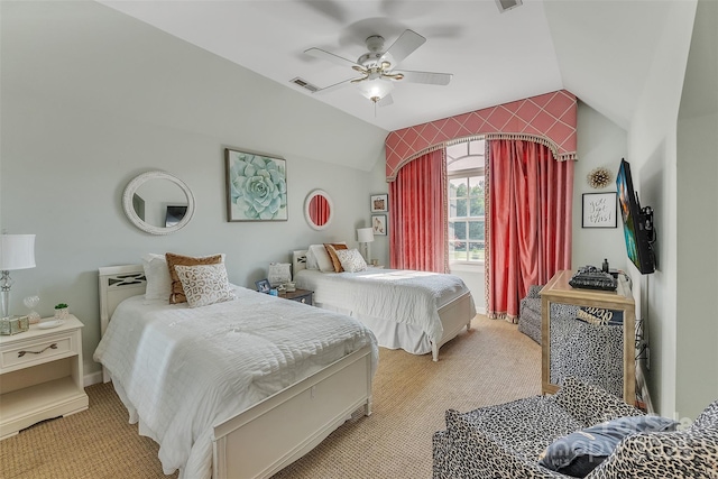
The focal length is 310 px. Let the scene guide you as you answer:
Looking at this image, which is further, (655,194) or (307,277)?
(307,277)

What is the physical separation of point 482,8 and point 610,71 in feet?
3.54

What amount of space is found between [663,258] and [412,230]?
345cm

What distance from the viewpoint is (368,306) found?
3.44 metres

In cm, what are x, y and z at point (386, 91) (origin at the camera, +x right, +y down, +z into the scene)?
(24, -127, 265)

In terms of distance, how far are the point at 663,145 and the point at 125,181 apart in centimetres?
396

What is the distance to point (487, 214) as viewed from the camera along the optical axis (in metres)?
4.34

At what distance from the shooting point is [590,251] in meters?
3.73

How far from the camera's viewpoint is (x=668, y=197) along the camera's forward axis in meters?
1.60

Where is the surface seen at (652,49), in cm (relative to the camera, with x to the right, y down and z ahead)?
(164, -106, 173)

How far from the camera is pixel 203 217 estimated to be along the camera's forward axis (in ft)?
11.0

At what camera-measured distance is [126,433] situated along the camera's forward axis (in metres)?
1.99

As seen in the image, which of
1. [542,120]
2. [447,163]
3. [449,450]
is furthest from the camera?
[447,163]

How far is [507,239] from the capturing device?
4184 mm

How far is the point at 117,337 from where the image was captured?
2.40 metres

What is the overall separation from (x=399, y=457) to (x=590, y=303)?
5.15 feet

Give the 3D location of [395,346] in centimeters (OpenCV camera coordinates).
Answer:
(39, 115, 333)

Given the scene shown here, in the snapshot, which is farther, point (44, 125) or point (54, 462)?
point (44, 125)

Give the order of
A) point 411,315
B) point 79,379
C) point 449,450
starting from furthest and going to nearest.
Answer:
1. point 411,315
2. point 79,379
3. point 449,450

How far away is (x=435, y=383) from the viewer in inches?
103

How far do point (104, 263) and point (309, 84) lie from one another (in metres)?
2.57

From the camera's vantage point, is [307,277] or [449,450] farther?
[307,277]

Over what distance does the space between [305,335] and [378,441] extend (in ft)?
2.62
